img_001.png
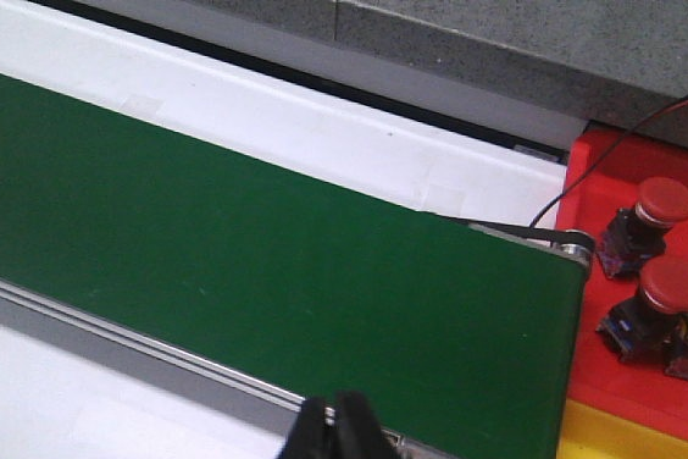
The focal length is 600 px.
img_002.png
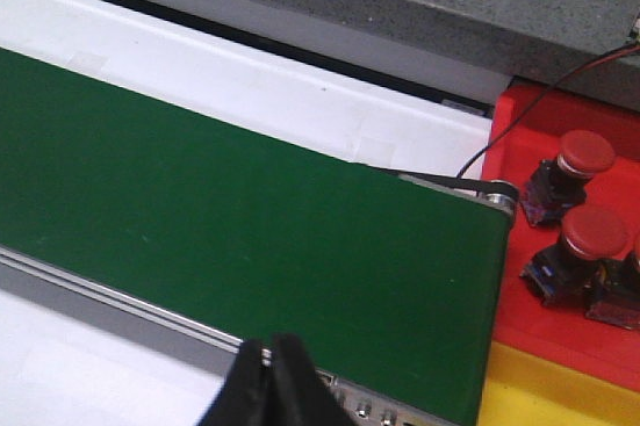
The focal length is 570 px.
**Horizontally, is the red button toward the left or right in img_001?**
right

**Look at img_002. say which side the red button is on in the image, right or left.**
right

